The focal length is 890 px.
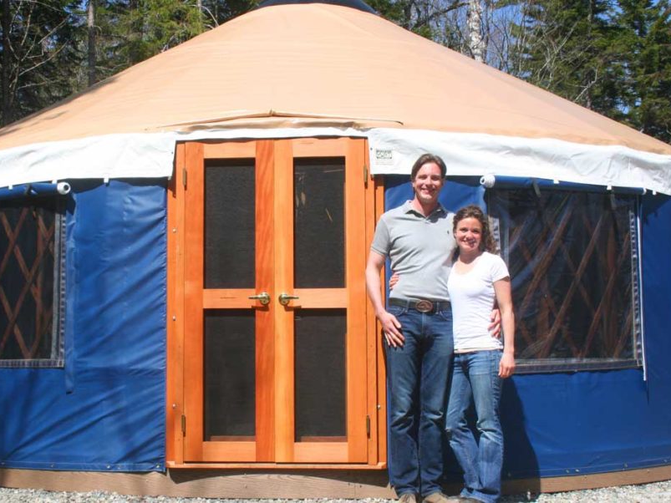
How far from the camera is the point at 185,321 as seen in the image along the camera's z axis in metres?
3.72

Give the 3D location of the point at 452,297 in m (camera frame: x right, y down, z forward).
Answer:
(0.43, 0.17, 3.31)

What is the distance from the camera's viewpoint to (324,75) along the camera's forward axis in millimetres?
4441

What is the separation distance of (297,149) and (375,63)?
1163 mm

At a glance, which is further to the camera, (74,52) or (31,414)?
(74,52)

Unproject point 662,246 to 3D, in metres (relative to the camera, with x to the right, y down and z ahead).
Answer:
(1.55, -0.02, 4.25)

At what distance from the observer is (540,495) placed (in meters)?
3.79

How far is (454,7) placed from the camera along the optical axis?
13.3 metres

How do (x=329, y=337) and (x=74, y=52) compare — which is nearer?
(x=329, y=337)

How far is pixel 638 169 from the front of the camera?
4.15 m

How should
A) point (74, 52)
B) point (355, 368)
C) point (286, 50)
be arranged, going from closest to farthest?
1. point (355, 368)
2. point (286, 50)
3. point (74, 52)

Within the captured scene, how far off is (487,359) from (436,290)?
0.32 meters

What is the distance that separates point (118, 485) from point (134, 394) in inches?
15.5

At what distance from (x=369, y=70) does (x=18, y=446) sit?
98.1 inches

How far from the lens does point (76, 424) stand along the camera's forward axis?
386cm

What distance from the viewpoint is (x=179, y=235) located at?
3.78 meters

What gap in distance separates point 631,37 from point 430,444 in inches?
706

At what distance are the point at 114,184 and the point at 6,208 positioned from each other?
2.06 feet

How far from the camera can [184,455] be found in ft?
12.1

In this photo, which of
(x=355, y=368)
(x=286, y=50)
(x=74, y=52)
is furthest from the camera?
(x=74, y=52)

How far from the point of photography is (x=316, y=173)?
3.79m

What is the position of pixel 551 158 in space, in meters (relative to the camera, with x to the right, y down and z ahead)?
(0.96, -0.41, 3.96)

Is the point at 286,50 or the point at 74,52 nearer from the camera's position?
the point at 286,50
